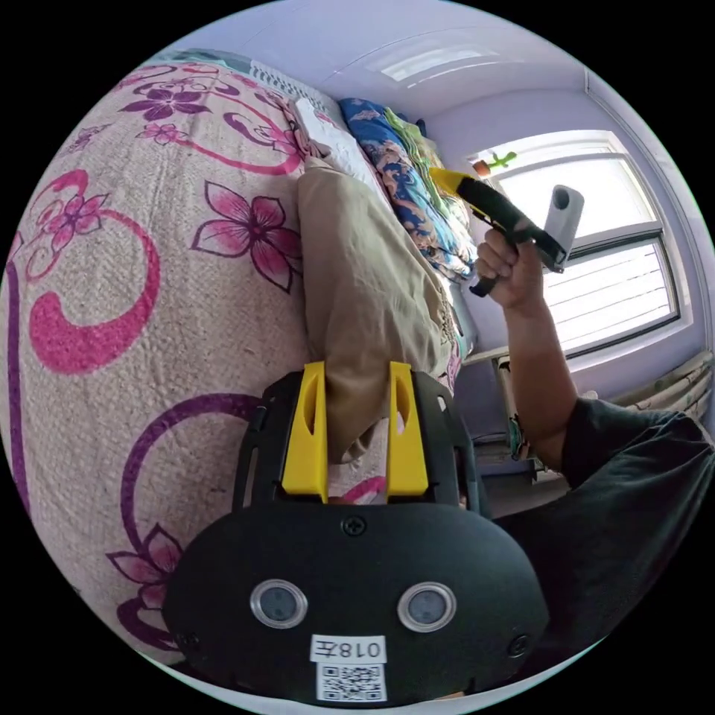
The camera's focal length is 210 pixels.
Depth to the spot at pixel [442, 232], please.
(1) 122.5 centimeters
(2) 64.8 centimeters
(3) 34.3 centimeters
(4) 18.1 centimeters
2
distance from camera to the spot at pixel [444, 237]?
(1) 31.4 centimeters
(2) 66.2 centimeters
2
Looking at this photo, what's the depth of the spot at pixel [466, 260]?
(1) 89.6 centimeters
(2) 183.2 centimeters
1
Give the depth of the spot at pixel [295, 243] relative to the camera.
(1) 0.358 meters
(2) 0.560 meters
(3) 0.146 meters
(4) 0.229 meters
4
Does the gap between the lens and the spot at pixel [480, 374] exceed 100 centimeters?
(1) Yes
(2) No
1
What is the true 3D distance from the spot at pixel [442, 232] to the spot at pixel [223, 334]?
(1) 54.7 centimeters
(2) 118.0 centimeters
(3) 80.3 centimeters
3
